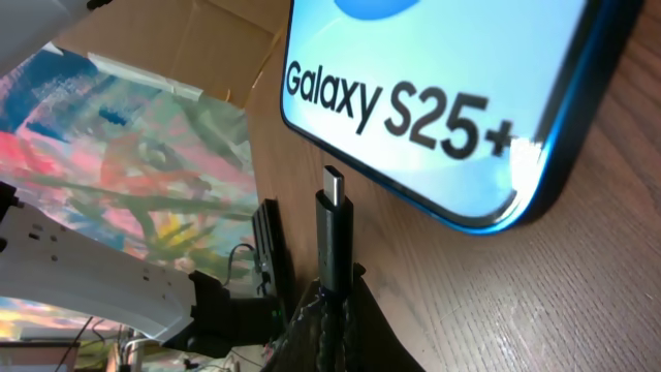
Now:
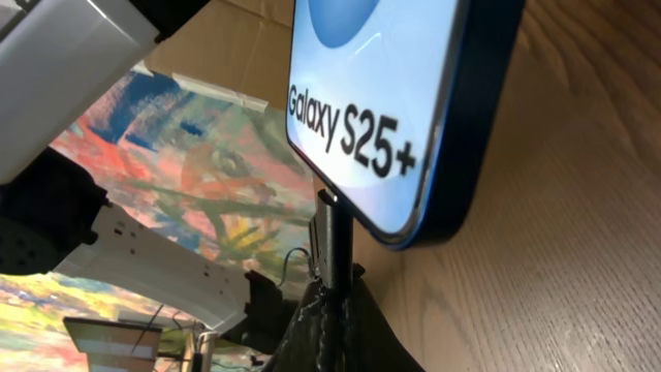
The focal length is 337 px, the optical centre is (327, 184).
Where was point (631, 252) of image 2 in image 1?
[565, 233]
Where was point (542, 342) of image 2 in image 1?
[491, 319]
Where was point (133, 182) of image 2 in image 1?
[39, 178]
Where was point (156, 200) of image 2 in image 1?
[69, 199]
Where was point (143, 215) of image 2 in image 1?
[52, 215]
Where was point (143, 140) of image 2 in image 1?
[50, 129]
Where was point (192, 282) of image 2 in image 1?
[129, 289]
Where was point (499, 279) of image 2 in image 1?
[450, 264]
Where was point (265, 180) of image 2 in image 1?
[200, 173]
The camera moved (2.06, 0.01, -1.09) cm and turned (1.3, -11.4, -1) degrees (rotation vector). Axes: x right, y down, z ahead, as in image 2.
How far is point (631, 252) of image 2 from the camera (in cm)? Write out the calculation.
Same point in image 1: (565, 233)
Lens distortion: small
Without the rotation = (565, 233) rotated by (-1.3, 11.4, 1) degrees = (684, 257)
Parallax in x = 684 - 631 = 53 px
Pixels from centre = 684 - 327 = 357 px
Depth = (focal length * move right - pixels from centre * move ahead) / parallax = (337 * 2.06 - 357 * (-1.09)) / 53 = (694.22 - (-389.13)) / 53 = 1083.35 / 53 = 20.4 cm
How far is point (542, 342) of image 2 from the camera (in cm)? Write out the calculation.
Same point in image 1: (491, 319)
Lens distortion: small
Without the rotation = (491, 319) rotated by (-1.3, 11.4, 1) degrees = (584, 350)
Parallax in x = 584 - 542 = 42 px
Pixels from centre = 584 - 327 = 257 px
Depth = (focal length * move right - pixels from centre * move ahead) / parallax = (337 * 2.06 - 257 * (-1.09)) / 42 = (694.22 - (-280.13)) / 42 = 974.35 / 42 = 23.2 cm
